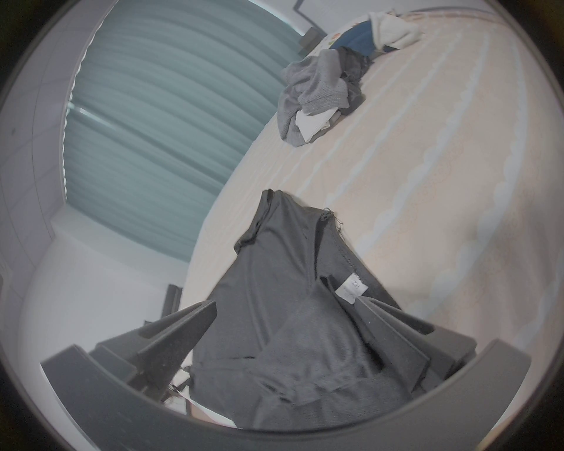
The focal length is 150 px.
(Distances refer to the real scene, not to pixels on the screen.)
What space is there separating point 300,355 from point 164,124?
6.291 feet

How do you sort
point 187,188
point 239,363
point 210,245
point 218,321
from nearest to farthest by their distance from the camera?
point 239,363
point 218,321
point 210,245
point 187,188

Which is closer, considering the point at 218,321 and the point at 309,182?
the point at 309,182

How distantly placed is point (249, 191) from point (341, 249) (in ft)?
1.453

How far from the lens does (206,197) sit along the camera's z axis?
170.6 centimetres

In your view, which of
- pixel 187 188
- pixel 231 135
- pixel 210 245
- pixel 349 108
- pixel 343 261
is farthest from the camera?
pixel 187 188

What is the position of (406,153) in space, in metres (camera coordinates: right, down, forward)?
(0.135, -0.077, 0.125)

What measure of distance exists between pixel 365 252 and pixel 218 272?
0.452m

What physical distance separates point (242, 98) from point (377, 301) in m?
1.661

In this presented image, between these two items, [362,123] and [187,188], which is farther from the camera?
[187,188]

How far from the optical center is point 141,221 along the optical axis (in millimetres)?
1711

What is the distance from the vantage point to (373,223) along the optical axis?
0.136m

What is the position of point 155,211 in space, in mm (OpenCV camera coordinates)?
(-1702, -189, 1684)

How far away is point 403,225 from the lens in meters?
0.111

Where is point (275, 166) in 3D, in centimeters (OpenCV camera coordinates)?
(-1.6, -16.8, 41.9)

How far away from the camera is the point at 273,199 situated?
0.314 meters

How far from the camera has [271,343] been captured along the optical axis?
15.3 cm

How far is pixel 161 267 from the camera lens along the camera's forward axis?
202.4cm

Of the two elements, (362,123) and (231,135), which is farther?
(231,135)

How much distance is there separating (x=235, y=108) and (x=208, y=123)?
0.303 m

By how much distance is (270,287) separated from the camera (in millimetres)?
215

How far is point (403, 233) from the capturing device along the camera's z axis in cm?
10.9

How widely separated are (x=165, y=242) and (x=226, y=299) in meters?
2.409
